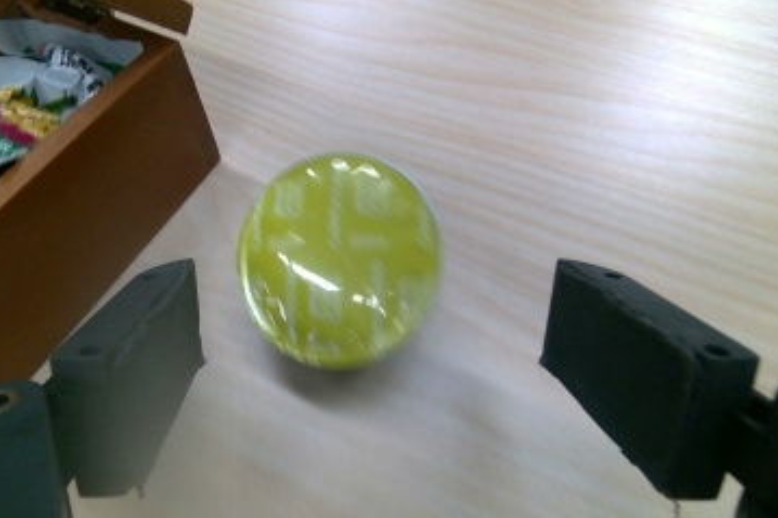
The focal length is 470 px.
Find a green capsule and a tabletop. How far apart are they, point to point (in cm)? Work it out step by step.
Green capsule: at (339, 261), depth: about 11.1 cm
Tabletop: at (577, 118), depth: about 17.8 cm
Gap in the image plane: about 10.6 cm
Depth gap = 17.8 - 11.1 = 6.7 cm
Distance = sqrt(gap in the image plane^2 + depth gap^2) = sqrt(10.6^2 + 6.7^2) = 12.5 cm
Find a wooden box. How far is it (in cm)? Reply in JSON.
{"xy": [35, 259], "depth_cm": 12.3}
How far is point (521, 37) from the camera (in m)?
0.202
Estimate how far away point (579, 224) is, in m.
0.156
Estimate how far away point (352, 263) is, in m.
0.111
